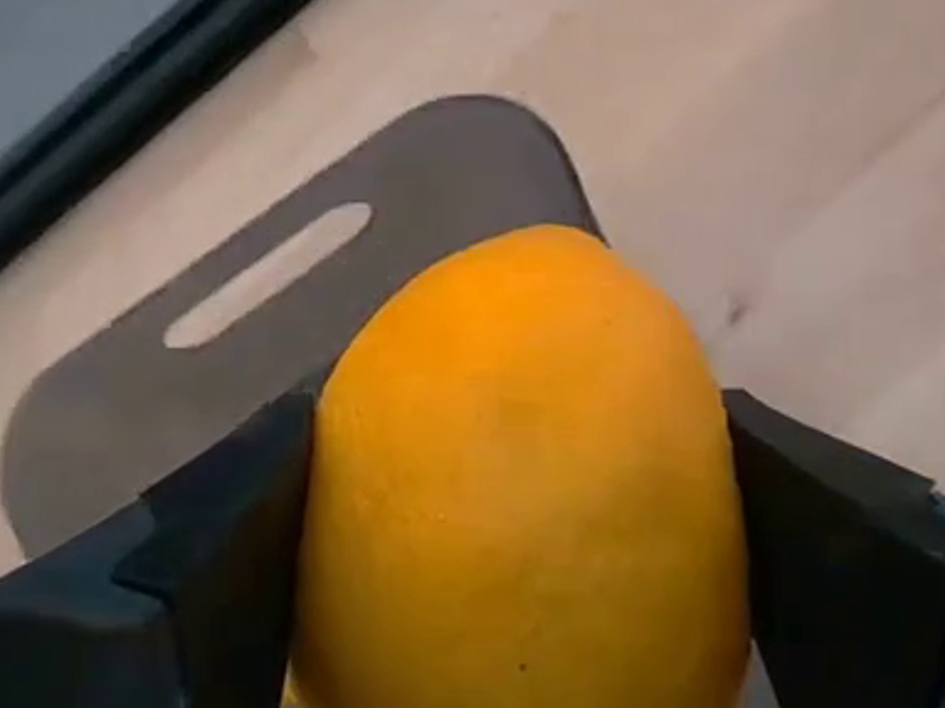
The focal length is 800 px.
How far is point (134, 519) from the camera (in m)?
0.070
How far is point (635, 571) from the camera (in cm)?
7.7
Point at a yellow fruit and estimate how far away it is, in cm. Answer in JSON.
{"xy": [521, 593], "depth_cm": 7.6}
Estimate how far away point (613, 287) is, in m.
0.092
